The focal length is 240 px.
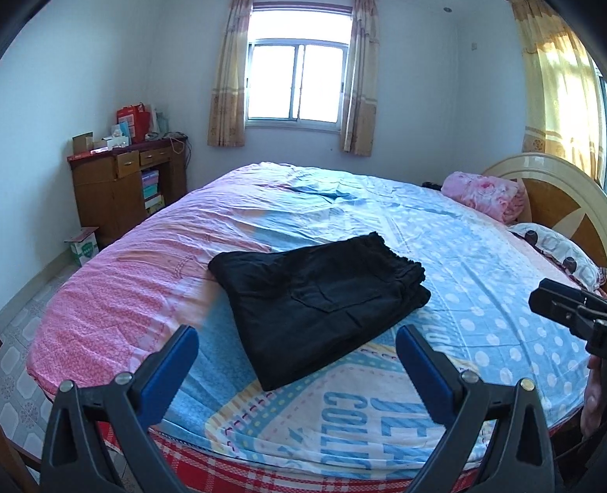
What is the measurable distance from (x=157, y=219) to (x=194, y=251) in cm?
21.9

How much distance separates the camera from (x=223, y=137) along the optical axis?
6.729 feet

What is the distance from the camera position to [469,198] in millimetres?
1193

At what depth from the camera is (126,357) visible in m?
0.20

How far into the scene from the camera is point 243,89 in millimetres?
1904

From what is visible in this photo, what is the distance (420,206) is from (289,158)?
5.242 ft

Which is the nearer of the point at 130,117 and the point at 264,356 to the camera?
the point at 264,356

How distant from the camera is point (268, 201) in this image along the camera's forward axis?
0.69m

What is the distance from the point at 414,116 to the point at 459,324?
2402 mm

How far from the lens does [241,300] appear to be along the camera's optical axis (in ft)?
0.91

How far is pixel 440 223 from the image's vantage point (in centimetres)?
77.0

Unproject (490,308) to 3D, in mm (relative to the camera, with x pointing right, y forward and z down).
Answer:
(367, 352, 115)

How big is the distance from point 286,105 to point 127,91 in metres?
1.69

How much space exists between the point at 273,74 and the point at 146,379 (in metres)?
2.64

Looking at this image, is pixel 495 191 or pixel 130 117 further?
pixel 130 117

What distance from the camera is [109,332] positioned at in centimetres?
22.2

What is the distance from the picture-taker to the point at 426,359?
0.257 ft

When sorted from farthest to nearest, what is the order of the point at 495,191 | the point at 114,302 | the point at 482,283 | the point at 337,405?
the point at 495,191 > the point at 482,283 > the point at 114,302 > the point at 337,405

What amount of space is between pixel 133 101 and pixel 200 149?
1.00m

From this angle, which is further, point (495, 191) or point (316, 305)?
point (495, 191)

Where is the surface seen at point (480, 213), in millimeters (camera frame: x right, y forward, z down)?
(972, 1049, -194)

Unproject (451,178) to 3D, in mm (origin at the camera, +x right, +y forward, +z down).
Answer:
(1020, 1383, -481)

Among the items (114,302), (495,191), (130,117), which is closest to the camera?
(114,302)
